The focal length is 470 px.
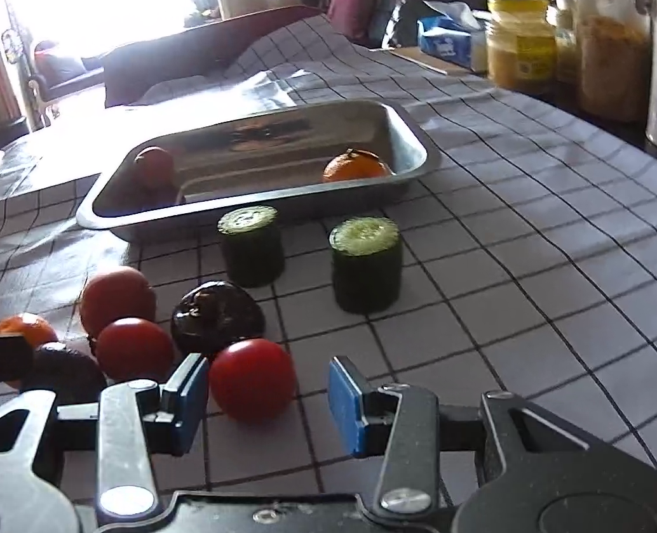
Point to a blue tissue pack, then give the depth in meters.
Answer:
(445,40), 0.600 meters

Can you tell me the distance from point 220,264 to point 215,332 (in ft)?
0.29

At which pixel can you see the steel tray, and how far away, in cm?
(156,217), 26.9 cm

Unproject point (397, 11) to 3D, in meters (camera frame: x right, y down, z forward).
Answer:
(0.163, -0.549, 0.920)

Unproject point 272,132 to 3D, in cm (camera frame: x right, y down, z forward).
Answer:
(-4.9, -11.9, 40.8)

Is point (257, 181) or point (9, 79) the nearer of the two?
point (257, 181)

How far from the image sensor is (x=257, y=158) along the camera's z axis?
0.40 m

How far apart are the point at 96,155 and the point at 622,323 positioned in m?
0.53

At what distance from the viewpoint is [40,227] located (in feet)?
1.17

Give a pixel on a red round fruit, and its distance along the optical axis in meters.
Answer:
[118, 297], 0.210 meters

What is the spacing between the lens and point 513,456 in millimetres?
67

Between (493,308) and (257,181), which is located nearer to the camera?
(493,308)

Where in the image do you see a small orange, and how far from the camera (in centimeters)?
(353, 167), 29.8 centimeters

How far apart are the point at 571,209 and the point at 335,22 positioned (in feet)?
11.20

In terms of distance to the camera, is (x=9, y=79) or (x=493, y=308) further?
(x=9, y=79)

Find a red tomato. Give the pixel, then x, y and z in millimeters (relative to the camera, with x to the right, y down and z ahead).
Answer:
[253, 379], at (-27, 41, 168)

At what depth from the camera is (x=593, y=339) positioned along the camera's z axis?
19.4 centimetres

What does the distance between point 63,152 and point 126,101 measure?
0.35 meters

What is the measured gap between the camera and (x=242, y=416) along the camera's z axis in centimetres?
17.3

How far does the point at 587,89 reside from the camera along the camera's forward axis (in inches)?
16.31

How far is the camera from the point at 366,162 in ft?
0.98

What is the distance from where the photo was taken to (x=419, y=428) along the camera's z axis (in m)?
0.08
